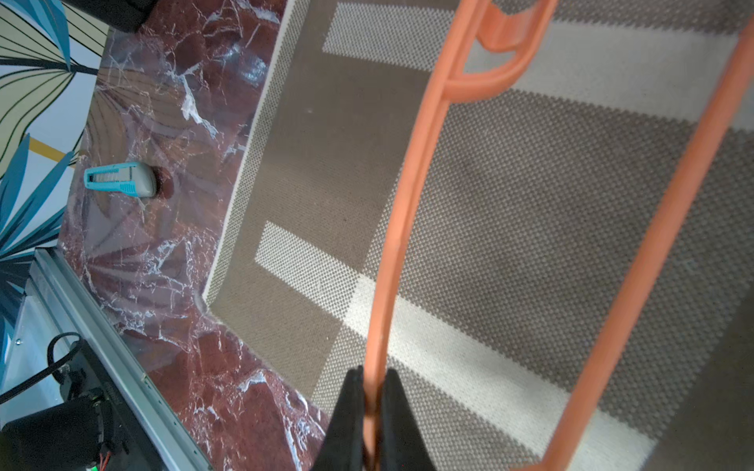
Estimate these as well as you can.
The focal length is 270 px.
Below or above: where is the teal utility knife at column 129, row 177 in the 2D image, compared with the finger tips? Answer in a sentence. In the 2D image, the teal utility knife at column 129, row 177 is above the finger tips.
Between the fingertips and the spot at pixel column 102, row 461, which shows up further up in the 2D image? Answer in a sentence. In the 2D image, the fingertips appear further up.
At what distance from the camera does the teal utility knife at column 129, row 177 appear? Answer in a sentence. The camera sees the teal utility knife at column 129, row 177 at a depth of 275 mm.
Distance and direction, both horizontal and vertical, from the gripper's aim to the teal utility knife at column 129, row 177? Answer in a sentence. Getting the TCP in line with the teal utility knife at column 129, row 177 takes 253 mm to the left and 12 mm up.
